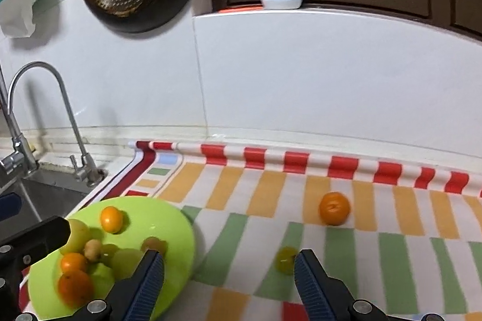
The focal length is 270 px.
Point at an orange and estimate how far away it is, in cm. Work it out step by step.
Pixel: (334, 208)
Opposite edges: (326, 223), (342, 193)
Apparent size = sqrt((342 - 326)^2 + (223 - 193)^2) = 34 px
True size: about 4.1 cm
Depth = focal length * true size / apparent size = 270 * 4.1 / 34 = 32.6 cm
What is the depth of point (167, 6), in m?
0.318
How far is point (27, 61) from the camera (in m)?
0.481
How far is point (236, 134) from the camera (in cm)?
43.7
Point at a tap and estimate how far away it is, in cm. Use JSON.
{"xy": [89, 174], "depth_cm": 46.8}
